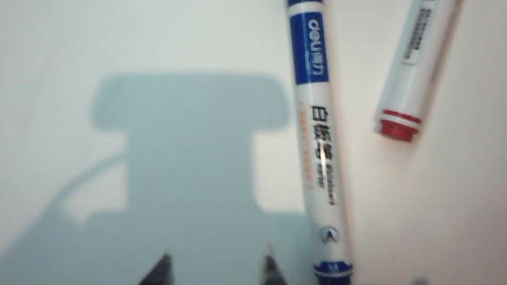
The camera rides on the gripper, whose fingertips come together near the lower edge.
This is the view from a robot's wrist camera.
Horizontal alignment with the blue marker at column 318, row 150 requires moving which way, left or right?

Right.

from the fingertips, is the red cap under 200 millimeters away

Yes.

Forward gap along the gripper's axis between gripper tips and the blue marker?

69 millimeters.

